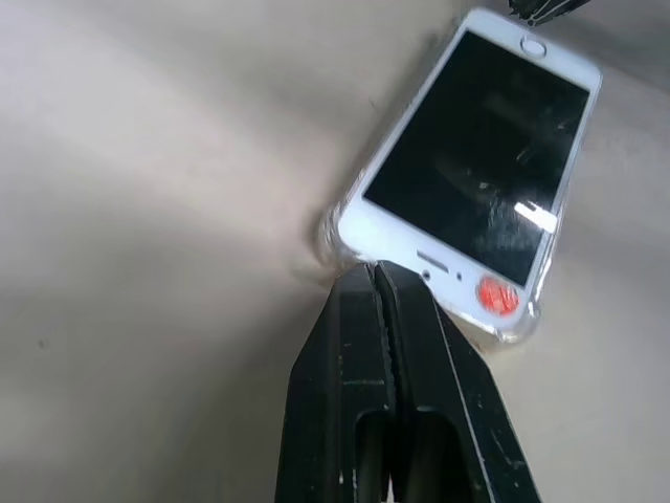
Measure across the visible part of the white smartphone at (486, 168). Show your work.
True size ≈ 5.7 cm
Edge pixels: (397, 123), (561, 207)
Size in the image = √((561 - 397)² + (207 - 123)²) = 184 px
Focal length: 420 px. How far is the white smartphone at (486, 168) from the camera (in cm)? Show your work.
Distance = focal length · true size / size in the image = 420 · 5.7 / 184 = 13.0 cm
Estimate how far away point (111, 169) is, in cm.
10.8
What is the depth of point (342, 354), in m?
0.06
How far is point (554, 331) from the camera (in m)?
0.11
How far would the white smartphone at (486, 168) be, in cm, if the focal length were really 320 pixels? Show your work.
Distance = focal length · true size / size in the image = 320 · 5.7 / 184 = 9.9 cm
